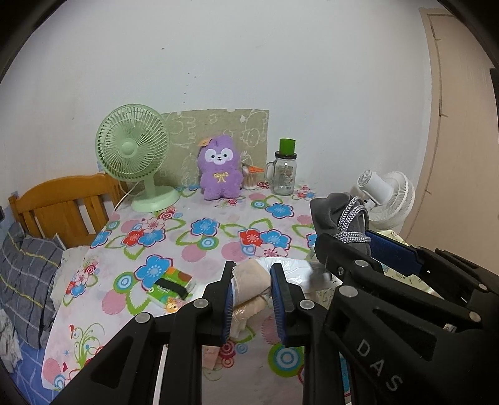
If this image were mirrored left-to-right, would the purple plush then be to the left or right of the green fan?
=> left
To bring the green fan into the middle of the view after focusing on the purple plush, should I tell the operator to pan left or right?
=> left
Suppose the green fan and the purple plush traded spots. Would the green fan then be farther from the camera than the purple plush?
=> yes
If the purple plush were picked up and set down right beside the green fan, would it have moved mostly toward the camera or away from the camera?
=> toward the camera
